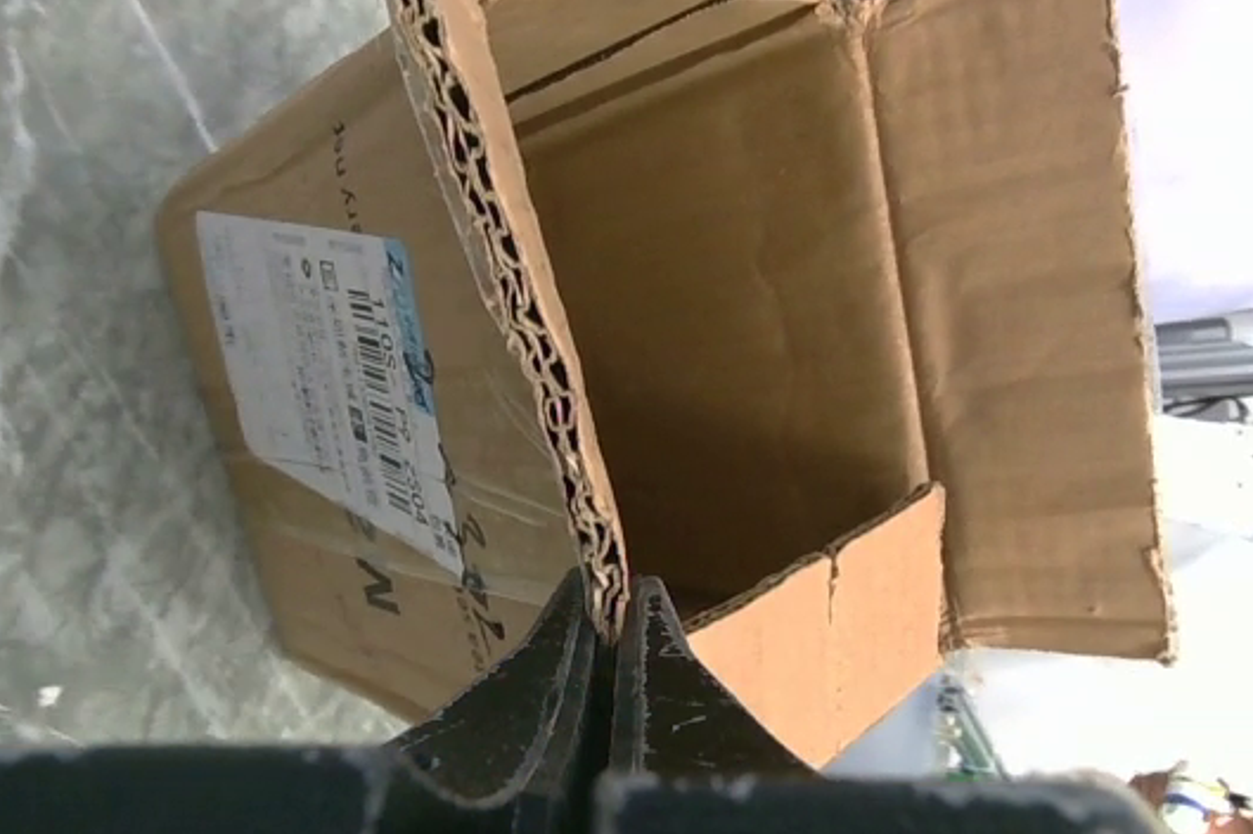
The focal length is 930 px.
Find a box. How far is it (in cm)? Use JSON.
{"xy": [704, 271], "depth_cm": 27.3}
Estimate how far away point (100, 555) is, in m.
0.29
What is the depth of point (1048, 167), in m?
0.22
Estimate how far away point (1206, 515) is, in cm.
54.2
